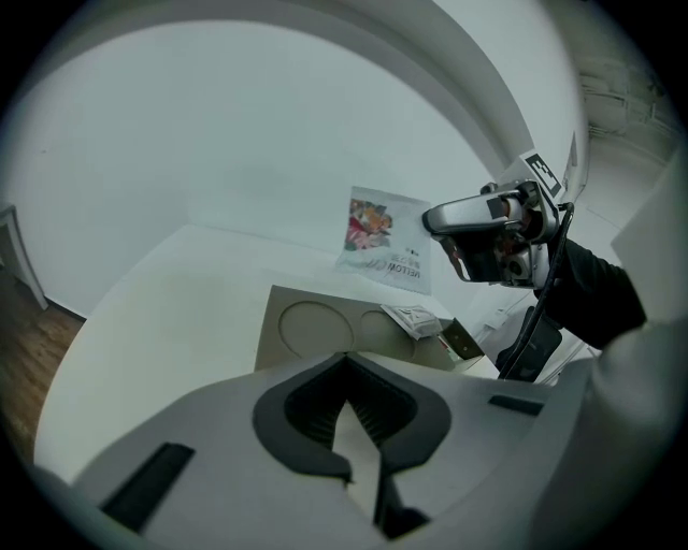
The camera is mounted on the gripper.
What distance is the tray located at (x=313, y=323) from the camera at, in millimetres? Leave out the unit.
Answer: 165
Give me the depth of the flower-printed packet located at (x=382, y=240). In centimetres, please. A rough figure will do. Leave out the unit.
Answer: 14
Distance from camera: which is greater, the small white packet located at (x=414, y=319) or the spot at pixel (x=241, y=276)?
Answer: spot at pixel (x=241, y=276)
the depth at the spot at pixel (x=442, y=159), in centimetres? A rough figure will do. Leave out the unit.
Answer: 44
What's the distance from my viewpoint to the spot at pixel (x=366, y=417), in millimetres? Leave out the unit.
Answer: 78
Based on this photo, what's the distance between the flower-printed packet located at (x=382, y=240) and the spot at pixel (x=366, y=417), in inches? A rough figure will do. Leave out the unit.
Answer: 5
